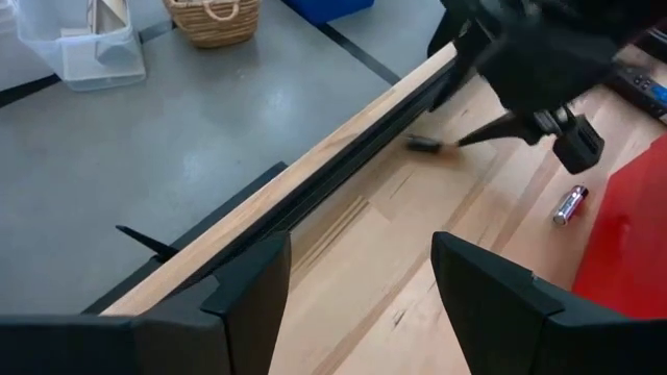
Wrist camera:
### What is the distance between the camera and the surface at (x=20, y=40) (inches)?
Somewhere near 42.1in.

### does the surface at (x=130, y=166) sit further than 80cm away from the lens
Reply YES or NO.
YES

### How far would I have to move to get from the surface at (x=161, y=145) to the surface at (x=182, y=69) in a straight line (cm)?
Looks like 39.1cm.

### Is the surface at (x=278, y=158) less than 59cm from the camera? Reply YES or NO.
NO

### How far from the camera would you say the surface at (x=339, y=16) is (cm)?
Approximately 172.3cm.

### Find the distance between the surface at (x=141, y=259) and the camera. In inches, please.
Its depth is about 41.7in.

